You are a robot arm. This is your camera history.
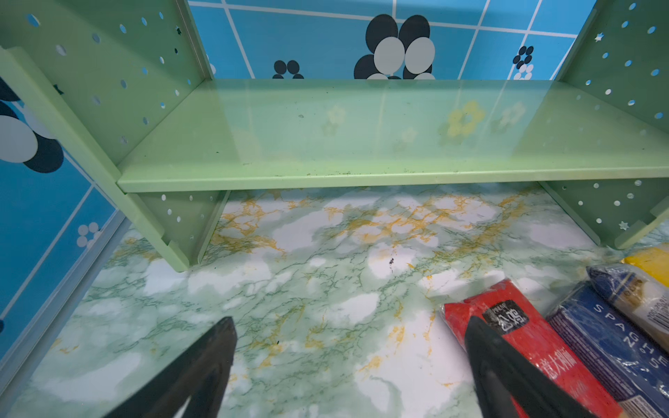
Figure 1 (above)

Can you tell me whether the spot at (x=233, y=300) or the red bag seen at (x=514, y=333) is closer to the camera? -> the red bag seen at (x=514, y=333)
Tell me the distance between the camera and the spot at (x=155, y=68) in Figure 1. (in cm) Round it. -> approx. 22 centimetres
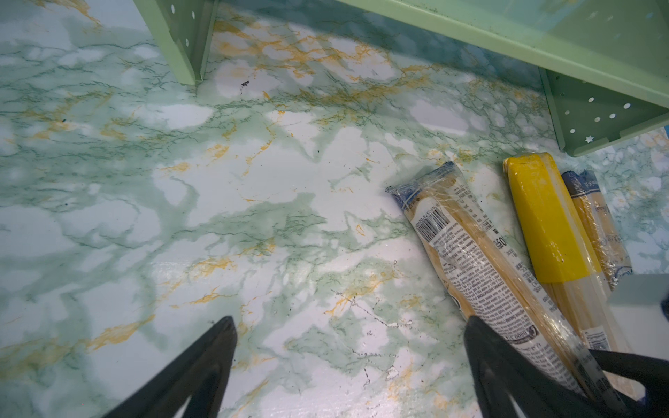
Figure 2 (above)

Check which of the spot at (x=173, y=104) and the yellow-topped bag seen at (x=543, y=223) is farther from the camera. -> the yellow-topped bag seen at (x=543, y=223)
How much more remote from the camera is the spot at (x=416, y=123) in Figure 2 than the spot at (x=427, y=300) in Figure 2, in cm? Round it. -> approx. 5 centimetres
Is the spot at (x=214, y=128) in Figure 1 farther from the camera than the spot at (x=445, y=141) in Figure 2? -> no
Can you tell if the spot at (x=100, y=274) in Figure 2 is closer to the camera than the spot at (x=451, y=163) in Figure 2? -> yes
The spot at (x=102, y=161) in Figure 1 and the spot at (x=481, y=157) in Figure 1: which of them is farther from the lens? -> the spot at (x=481, y=157) in Figure 1
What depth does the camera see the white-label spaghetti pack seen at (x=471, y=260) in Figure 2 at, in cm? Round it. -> approx. 20 centimetres
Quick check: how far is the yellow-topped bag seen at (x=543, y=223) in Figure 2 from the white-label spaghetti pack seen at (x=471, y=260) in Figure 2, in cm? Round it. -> approx. 14 centimetres
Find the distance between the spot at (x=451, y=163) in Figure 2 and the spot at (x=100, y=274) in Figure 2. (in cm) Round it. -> approx. 31 centimetres
